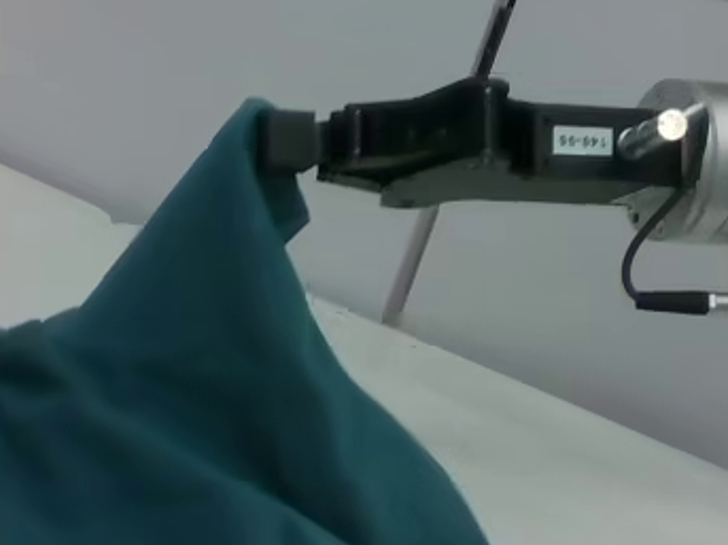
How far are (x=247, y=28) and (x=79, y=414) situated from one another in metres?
0.41

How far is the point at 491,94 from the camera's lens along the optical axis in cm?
41.7

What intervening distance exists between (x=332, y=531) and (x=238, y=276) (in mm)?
92

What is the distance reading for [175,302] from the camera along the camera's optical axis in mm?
454

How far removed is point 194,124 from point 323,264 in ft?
0.40

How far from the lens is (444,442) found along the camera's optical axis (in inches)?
24.76

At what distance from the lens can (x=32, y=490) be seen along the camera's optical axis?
411 millimetres

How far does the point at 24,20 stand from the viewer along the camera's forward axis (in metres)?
0.85

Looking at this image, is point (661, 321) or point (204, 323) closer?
point (204, 323)

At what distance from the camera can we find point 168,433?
1.477 feet

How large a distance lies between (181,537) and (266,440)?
5.1 centimetres

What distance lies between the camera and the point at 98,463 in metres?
0.43

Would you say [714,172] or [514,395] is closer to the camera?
[714,172]

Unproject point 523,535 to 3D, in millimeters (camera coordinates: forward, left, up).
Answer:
(549, -67, -111)

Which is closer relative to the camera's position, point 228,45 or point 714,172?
point 714,172

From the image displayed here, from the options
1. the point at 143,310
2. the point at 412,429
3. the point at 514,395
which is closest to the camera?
the point at 143,310

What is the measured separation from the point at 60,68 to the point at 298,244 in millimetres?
200

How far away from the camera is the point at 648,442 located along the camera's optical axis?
2.445 ft

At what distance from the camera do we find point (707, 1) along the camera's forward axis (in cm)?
70.8

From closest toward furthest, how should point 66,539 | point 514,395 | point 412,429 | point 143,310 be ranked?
point 66,539, point 143,310, point 412,429, point 514,395

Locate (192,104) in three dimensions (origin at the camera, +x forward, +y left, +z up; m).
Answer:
(0.821, 0.109, 0.107)

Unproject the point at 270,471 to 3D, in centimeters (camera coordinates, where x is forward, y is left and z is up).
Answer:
(44.0, 3.2, -6.9)

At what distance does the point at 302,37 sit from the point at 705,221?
0.40m
